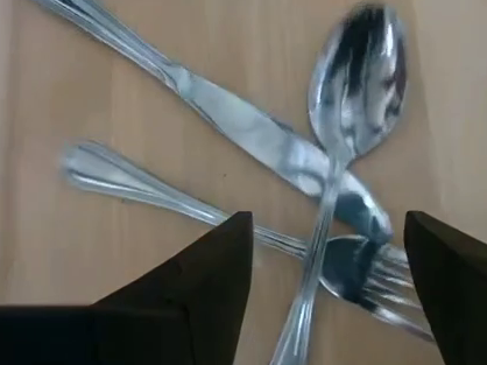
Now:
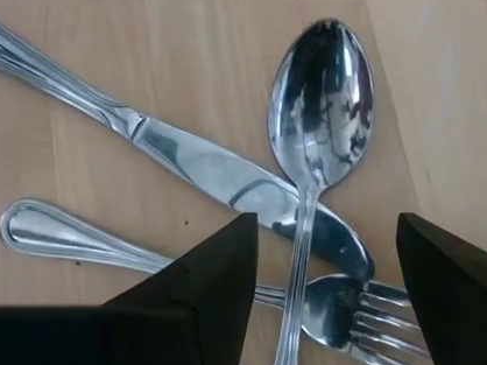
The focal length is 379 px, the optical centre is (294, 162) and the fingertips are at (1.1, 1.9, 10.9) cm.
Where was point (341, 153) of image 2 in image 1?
[375, 124]
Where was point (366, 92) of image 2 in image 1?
[402, 71]
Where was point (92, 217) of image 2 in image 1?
[140, 161]
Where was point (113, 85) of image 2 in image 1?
[170, 47]
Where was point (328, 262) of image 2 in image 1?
[349, 223]
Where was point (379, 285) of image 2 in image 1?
[393, 249]
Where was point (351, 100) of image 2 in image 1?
[388, 77]
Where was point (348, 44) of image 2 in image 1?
[391, 26]
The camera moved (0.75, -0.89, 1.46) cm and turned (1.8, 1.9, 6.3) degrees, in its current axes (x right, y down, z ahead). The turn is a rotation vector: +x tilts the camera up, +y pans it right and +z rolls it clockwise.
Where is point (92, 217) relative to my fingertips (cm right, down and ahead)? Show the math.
Match in image 1: (140, 161)
Lens distortion: small
Without the rotation = (140, 161) rotated by (-1.8, -1.9, -6.3) degrees = (126, 191)
Disparity in x = 126 - 92 = 34 px
Pixels from centre = 126 - 294 = -168 px
Depth = (focal length * move right - pixels from centre * move ahead) / disparity = (379 * 0.75 - (-168) * 1.46) / 34 = (284.25 - (-245.28)) / 34 = 529.53 / 34 = 15.6 cm
Right of the camera = (x - centre x) * depth / focal length = (92 - 294) * 15.6 / 379 = -8.3 cm
Down from the camera = (y - centre y) * depth / focal length = (217 - 162) * 15.6 / 379 = 2.3 cm
From the fingertips = (right, down, depth) - fingertips = (-8.3, 2.3, 15.6) - (1.1, 1.9, 10.9) = (-9.4, 0.4, 4.7) cm
Between the fingers? no
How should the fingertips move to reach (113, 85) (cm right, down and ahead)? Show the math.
Match in image 1: (170, 47)
Lens distortion: small
Without the rotation = (170, 47) rotated by (-1.8, -1.9, -6.3) degrees = (146, 74)
Disparity in x = 146 - 113 = 33 px
Pixels from centre = 146 - 294 = -148 px
Depth = (focal length * move right - pixels from centre * move ahead) / disparity = (379 * 0.75 - (-148) * 1.46) / 33 = (284.25 - (-216.08)) / 33 = 500.33 / 33 = 15.2 cm
Right of the camera = (x - centre x) * depth / focal length = (113 - 294) * 15.2 / 379 = -7.3 cm
Down from the camera = (y - centre y) * depth / focal length = (85 - 162) * 15.2 / 379 = -3.1 cm
From the fingertips = (right, down, depth) - fingertips = (-7.3, -3.1, 15.2) - (1.1, 1.9, 10.9) = (-8.4, -5.0, 4.3) cm
Between the fingers? no
